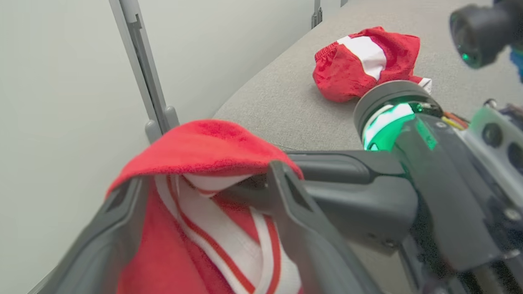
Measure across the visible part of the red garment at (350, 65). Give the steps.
Real span ~ 15.1 cm
Edge pixels: (314, 70), (417, 56)
Apparent span = sqrt((417 - 314)**2 + (70 - 56)**2) = 104 px
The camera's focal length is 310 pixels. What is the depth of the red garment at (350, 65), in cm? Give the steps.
Depth = focal length * real span / apparent span = 310 * 15.1 / 104 = 45.0 cm
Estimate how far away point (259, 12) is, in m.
1.131
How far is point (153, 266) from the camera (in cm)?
11.0
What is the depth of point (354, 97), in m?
0.507
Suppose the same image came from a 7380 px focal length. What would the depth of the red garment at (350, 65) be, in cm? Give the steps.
Depth = focal length * real span / apparent span = 7380 * 15.1 / 104 = 1071.5 cm
